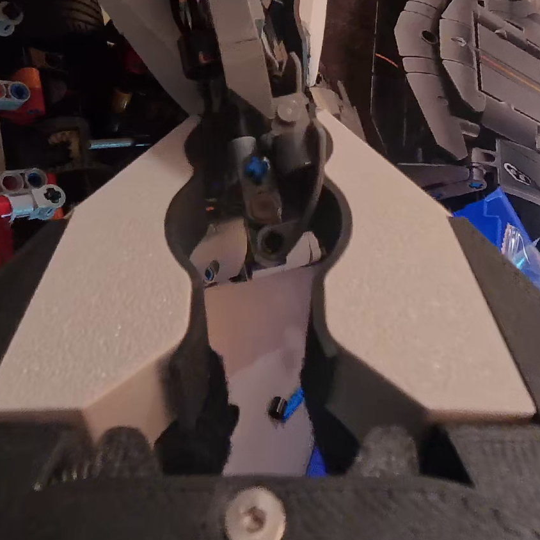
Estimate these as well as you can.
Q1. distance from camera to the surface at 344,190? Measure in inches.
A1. 3.9 in

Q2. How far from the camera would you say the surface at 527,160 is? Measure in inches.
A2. 14.3 in

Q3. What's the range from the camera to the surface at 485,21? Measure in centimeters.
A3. 32.3 cm

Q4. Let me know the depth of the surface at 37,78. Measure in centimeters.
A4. 16.9 cm

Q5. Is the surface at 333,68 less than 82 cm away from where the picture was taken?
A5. yes

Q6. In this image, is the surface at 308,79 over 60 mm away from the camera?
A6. yes

